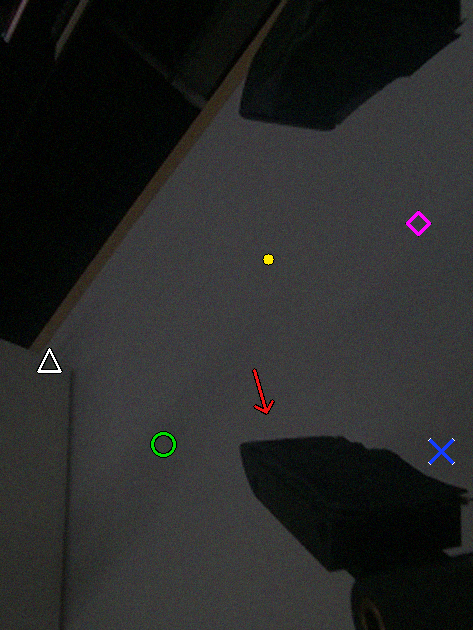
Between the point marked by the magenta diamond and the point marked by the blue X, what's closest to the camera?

The point marked by the blue X

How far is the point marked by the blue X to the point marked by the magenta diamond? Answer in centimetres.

About 10.0 cm

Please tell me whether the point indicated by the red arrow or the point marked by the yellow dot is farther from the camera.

The point marked by the yellow dot

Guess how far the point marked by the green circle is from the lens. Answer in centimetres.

About 27.8 cm

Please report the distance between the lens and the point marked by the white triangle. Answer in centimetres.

About 41.5 cm

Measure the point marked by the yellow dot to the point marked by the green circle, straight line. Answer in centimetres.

About 13.4 cm

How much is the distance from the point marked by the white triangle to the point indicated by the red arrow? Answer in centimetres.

About 27.2 cm

